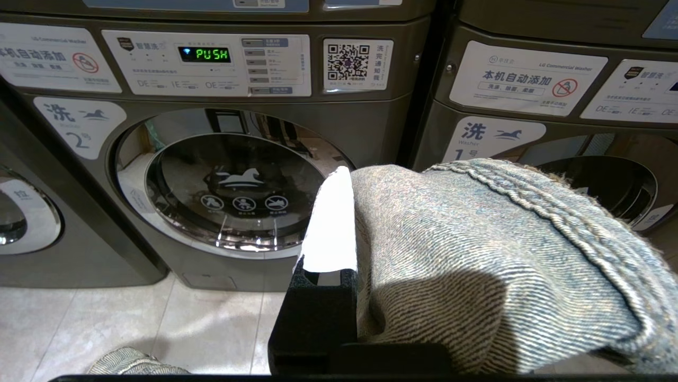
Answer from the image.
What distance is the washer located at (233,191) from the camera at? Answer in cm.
77.7 centimetres
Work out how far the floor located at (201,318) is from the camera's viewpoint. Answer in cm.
118.4 centimetres
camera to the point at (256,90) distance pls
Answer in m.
0.539 metres
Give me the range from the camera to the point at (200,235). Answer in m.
0.893 metres
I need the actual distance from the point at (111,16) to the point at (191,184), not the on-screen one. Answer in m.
0.379 metres
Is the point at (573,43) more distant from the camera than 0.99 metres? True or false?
False
